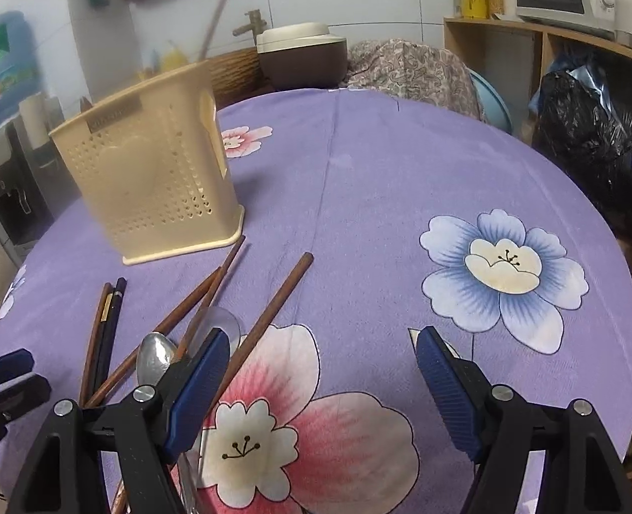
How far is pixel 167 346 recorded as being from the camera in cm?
17.5

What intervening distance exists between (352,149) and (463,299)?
251mm

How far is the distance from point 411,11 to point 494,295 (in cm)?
123.8

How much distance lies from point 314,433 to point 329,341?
0.06m

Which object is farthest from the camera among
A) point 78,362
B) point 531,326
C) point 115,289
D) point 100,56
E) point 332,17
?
point 332,17

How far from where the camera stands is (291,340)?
0.613 ft

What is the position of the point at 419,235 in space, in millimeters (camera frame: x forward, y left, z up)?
(238, -83, 17)

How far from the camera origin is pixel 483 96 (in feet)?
2.63

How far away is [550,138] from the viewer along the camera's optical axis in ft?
1.57

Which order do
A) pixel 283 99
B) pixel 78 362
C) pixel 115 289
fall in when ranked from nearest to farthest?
pixel 78 362, pixel 115 289, pixel 283 99

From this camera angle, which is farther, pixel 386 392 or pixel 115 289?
pixel 115 289

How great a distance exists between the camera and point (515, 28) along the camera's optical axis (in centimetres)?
52.7

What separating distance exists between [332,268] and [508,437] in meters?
0.18

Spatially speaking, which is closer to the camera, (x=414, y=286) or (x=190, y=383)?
(x=190, y=383)

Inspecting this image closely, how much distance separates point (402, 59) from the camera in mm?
643

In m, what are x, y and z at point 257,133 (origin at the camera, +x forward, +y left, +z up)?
(0.470, 0.097, 0.202)

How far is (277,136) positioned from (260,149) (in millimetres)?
46

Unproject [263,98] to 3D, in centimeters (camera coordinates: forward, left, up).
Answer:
(56.0, 10.8, 32.0)

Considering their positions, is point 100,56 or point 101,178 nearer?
point 101,178

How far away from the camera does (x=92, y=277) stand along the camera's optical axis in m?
0.26

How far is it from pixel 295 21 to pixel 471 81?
70.6 centimetres

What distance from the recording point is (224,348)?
4.31 inches

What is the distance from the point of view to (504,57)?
832 mm
